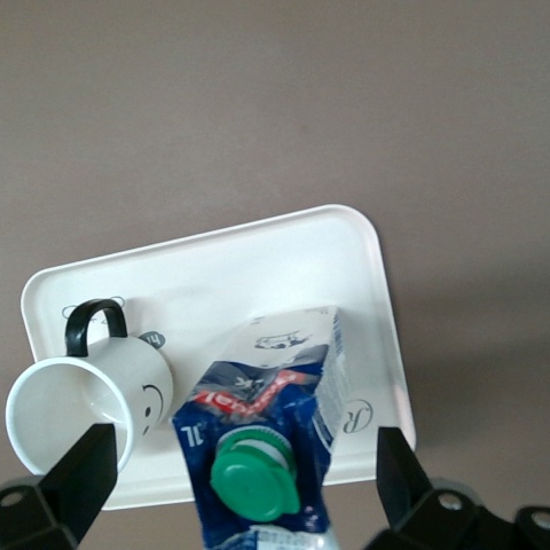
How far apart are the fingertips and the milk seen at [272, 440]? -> Approx. 0.9cm
